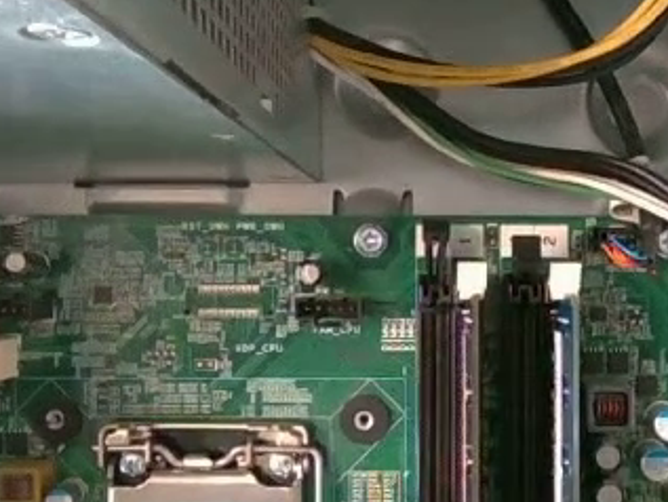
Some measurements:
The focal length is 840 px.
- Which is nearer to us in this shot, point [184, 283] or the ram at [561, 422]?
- The ram at [561, 422]
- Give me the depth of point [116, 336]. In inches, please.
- Approx. 8.2 in
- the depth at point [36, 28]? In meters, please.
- Approx. 0.076 m
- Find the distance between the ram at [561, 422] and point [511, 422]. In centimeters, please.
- Approx. 1.7 cm
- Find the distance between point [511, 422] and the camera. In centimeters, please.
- Approx. 18.7 cm
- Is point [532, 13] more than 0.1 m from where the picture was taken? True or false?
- True
